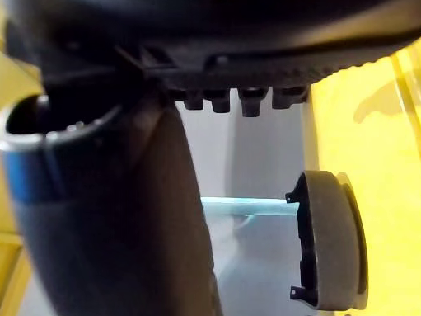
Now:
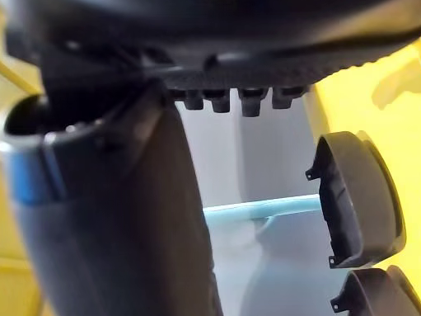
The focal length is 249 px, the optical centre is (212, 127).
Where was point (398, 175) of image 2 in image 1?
[366, 231]
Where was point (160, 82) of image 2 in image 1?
on the gripper
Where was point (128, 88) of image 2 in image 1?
on the gripper
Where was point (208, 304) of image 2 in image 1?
on the gripper
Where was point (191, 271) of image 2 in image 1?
on the gripper
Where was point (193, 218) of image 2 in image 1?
on the gripper
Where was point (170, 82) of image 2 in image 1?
on the gripper
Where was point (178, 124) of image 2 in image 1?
on the gripper
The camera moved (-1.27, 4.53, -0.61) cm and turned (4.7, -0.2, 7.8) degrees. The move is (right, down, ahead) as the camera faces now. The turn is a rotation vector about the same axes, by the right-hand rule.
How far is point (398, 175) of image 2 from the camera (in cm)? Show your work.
Same point in image 1: (366, 231)
Lens distortion: small
With the camera's turn undone = (366, 231) rotated by (-4.7, 0.2, -7.8) degrees = (387, 233)
Shift in y = 233 - 175 = 58 px
Pixels from centre = 233 - 127 = 106 px
Depth = (focal length × move down - pixels from centre × move ahead) / shift = (249 × 4.53 - 106 × (-0.61)) / 58 = (1127.97 - (-64.66)) / 58 = 1192.63 / 58 = 20.6 cm
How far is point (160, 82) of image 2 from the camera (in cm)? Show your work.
Same point in image 1: it moves with the camera, so can't triangulate
Depth ≈ 6.5 cm
